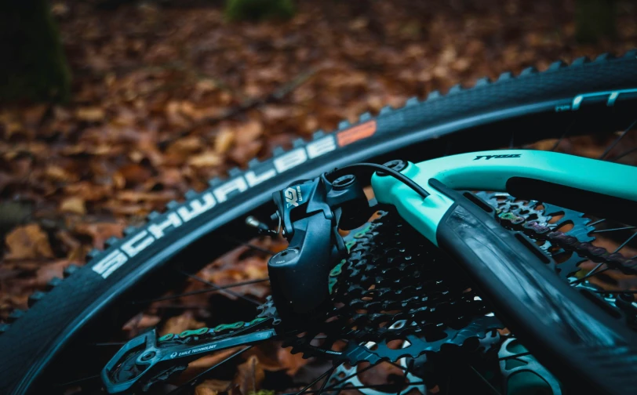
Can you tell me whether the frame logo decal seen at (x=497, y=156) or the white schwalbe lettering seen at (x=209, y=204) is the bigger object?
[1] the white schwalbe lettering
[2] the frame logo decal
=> [1] the white schwalbe lettering
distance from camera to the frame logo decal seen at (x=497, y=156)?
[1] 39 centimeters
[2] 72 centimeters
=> [1] 39 centimeters
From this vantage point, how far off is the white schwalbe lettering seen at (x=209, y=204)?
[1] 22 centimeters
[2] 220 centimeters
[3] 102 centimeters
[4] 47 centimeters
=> [4] 47 centimeters
